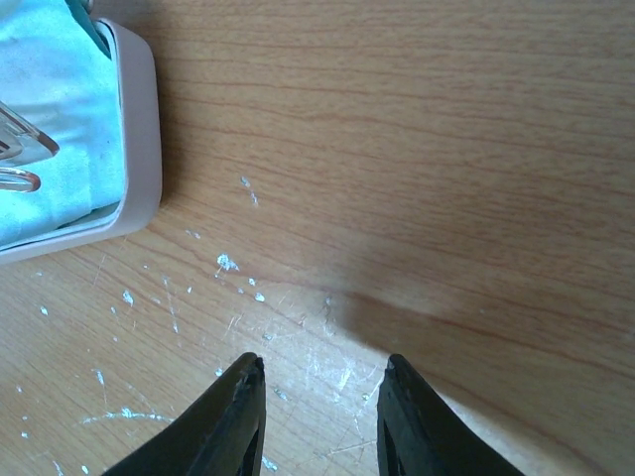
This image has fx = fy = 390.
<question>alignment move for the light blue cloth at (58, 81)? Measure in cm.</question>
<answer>9.2cm to the left and 5.9cm up</answer>
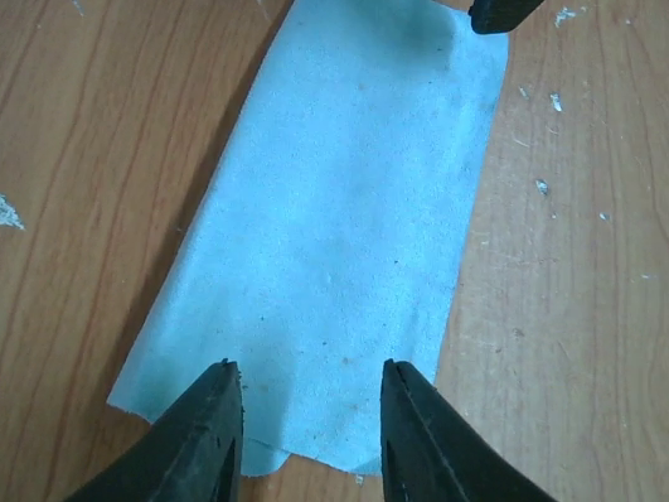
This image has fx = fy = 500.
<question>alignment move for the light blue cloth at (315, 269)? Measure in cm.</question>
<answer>0.1cm to the right and 0.3cm up</answer>
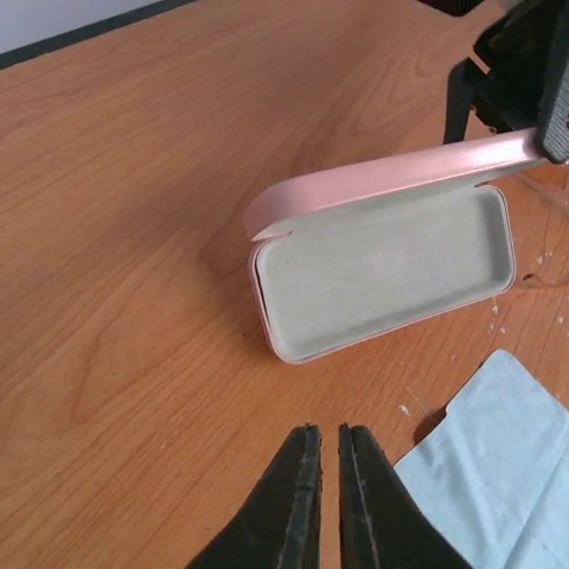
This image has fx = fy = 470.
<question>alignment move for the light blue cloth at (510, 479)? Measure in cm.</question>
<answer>10.6cm to the right and 14.2cm down</answer>
